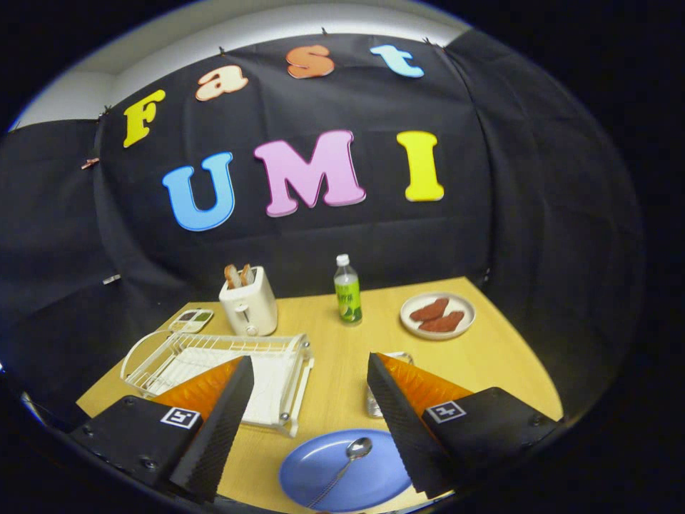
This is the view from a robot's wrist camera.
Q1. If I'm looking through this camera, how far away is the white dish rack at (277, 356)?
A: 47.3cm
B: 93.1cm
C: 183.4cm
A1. A

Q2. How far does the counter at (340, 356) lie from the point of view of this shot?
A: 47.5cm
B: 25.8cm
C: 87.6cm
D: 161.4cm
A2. A

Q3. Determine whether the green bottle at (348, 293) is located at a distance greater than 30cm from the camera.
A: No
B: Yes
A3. B

